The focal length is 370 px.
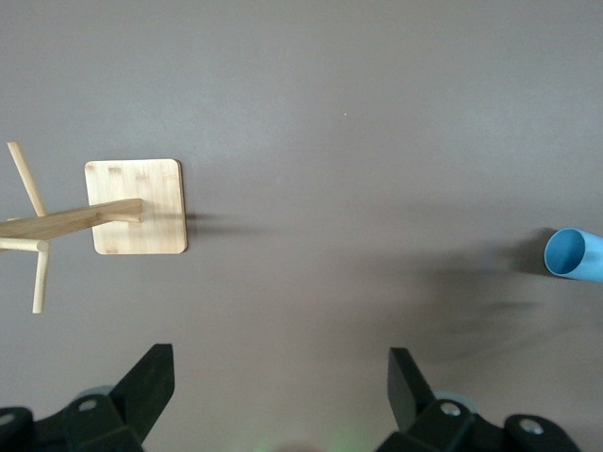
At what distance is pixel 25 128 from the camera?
1.982ft

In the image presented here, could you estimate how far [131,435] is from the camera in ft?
0.29

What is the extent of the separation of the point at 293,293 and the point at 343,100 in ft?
1.09

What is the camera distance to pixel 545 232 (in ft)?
1.99

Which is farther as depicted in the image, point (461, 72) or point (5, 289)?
point (5, 289)

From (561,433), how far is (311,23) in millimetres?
599

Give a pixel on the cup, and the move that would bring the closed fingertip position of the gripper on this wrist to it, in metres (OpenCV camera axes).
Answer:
(575,255), offset (0.446, -0.021, 0.418)

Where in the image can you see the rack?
(133, 208)

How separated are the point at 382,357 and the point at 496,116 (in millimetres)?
447

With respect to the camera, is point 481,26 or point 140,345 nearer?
point 481,26

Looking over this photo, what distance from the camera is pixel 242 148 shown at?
598 millimetres

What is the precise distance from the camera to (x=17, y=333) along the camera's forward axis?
67.2 centimetres

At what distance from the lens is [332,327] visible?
647 mm

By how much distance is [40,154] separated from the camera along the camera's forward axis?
0.61 meters

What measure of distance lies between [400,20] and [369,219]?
312mm

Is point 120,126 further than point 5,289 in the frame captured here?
No

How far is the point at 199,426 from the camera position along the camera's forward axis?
69.3 cm

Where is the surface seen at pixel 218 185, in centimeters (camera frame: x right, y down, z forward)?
(-14.4, -7.4, 61.0)

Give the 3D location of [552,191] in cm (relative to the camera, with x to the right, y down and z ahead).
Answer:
(40.7, -6.3, 59.4)
